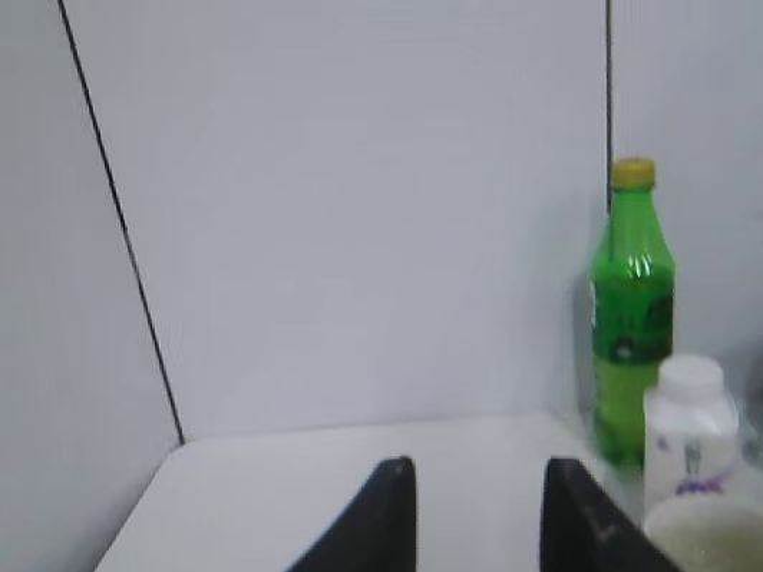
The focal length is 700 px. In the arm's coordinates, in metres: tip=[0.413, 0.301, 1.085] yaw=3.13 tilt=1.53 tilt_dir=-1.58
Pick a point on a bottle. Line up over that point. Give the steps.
Bottle: at (633, 275)
Where the gripper would land: below the image
Error right in the image: about 0.117 m
Error up in the image: about 0.386 m
Image right, in the arm's axes = (cos(yaw), sin(yaw)) = (cos(3.13), sin(3.13)) = (-1.000, 0.012)
Image up, in the arm's axes = (-sin(yaw), cos(yaw)) = (-0.012, -1.000)
Move = error right * image right + error up * image up = 0.117 * (-1.000, 0.012) + 0.386 * (-0.012, -1.000) = (-0.122, -0.385) m
Goal = tip + move = (0.413, 0.301) + (-0.122, -0.385) = (0.291, -0.084) m
Distance to move = sqrt((-0.122)^2 + (-0.385)^2) = 0.404 m
Lined up to begin with (within 0.02 m)? 0.404 >= 0.02, so no
